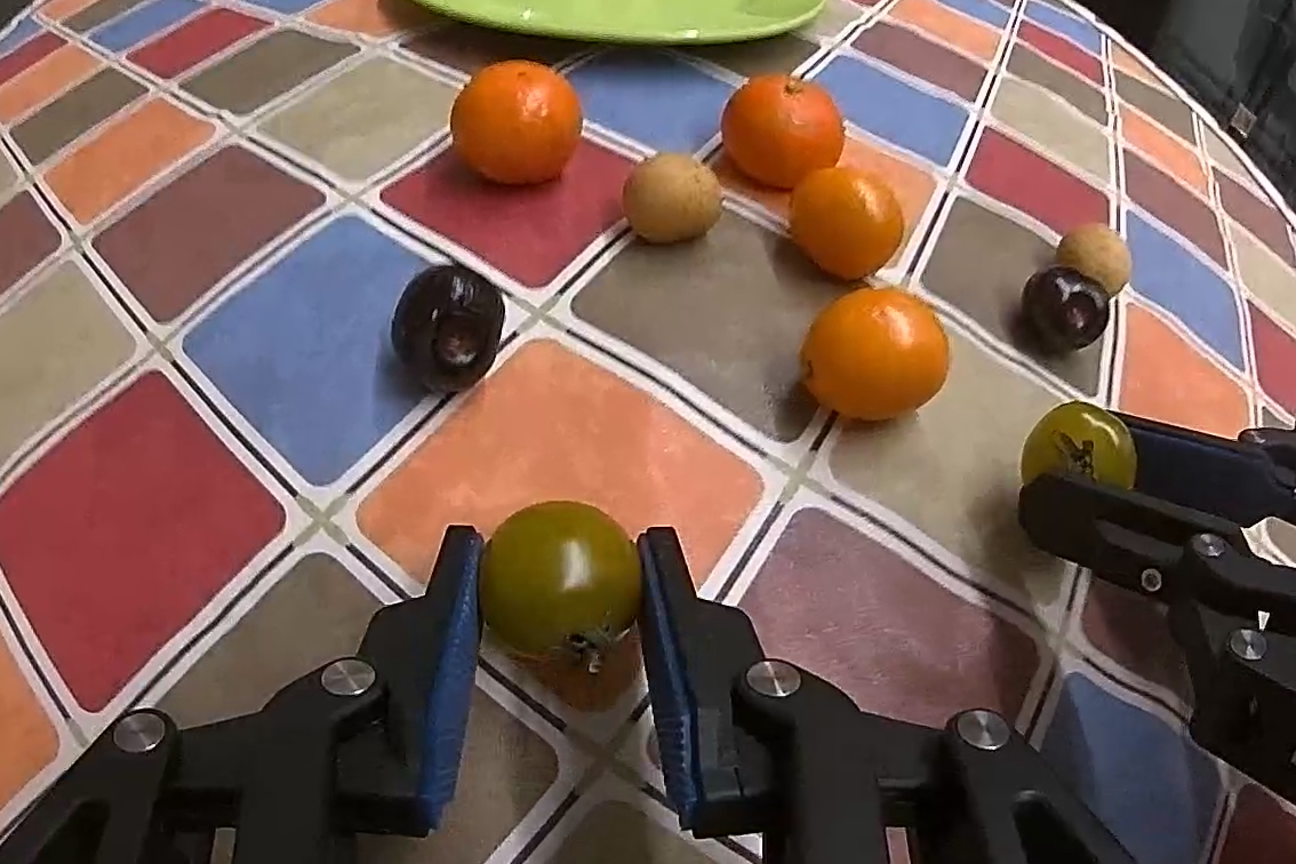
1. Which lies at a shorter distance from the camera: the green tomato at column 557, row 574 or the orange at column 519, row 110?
green tomato
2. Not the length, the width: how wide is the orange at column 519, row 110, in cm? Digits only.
3.8
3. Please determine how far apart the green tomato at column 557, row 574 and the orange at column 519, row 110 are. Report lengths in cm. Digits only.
13.6
